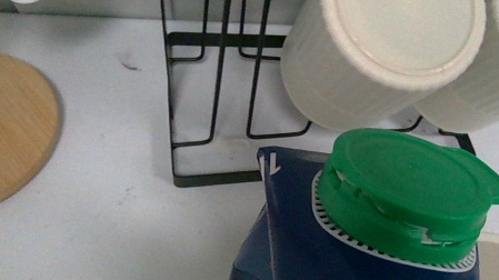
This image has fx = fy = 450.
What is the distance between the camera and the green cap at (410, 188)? 2.9 in.
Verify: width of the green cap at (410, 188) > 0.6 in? Yep.
